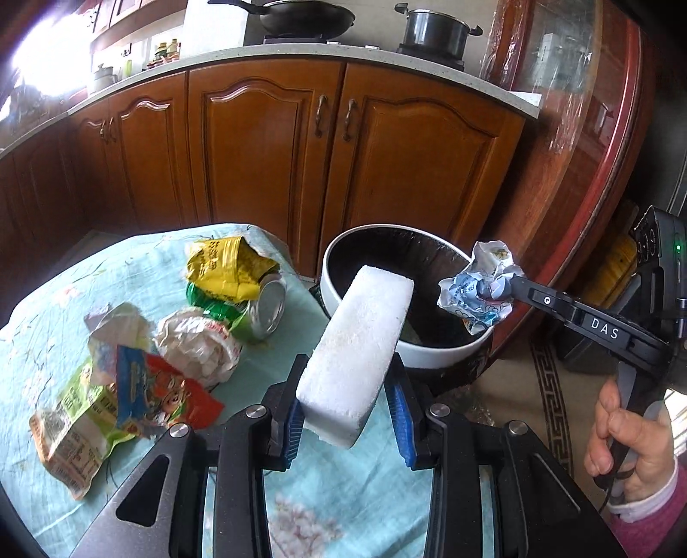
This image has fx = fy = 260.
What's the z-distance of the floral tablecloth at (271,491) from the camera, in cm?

~14.8 centimeters

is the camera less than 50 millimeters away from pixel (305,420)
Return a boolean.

false

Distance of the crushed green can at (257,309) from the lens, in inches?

~7.8 inches

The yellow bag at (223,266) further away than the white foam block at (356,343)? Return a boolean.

true

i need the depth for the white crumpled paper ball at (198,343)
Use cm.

~16.5 centimeters

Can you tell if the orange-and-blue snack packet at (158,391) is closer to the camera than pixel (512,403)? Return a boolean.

true

